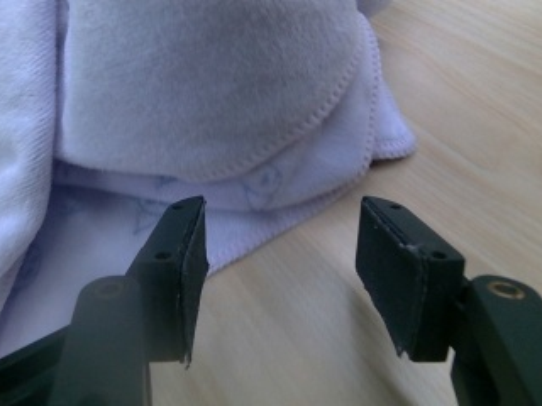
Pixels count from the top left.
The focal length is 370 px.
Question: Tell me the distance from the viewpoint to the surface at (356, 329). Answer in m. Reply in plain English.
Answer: From where the picture was taken, the surface at (356, 329) is about 0.128 meters away.

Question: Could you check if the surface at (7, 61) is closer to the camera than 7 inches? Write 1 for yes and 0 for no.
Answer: 1

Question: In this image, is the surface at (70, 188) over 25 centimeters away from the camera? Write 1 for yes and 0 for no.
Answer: 0

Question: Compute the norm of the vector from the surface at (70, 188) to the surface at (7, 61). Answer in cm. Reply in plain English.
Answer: The Euclidean distance from the surface at (70, 188) to the surface at (7, 61) measures 6.5 centimeters.

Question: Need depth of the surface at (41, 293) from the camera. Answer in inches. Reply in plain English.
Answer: The surface at (41, 293) appears at a camera distance of 6.0 inches.

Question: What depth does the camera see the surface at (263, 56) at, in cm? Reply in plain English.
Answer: Seen from the camera, the surface at (263, 56) lies at a depth of 12.5 centimeters.

